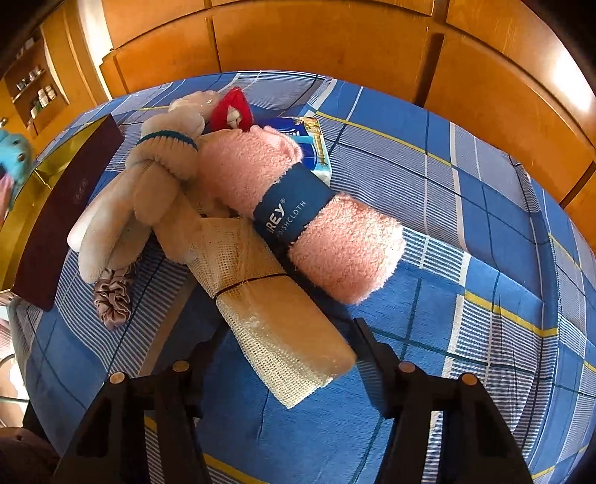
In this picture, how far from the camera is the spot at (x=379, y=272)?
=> ~104 millimetres
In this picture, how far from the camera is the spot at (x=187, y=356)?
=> ~110 millimetres
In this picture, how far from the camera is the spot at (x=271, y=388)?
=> ~89 millimetres
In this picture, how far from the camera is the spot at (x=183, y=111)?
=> ~109 millimetres
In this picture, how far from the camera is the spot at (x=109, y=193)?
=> ~88 millimetres
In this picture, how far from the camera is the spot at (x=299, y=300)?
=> ~103 millimetres
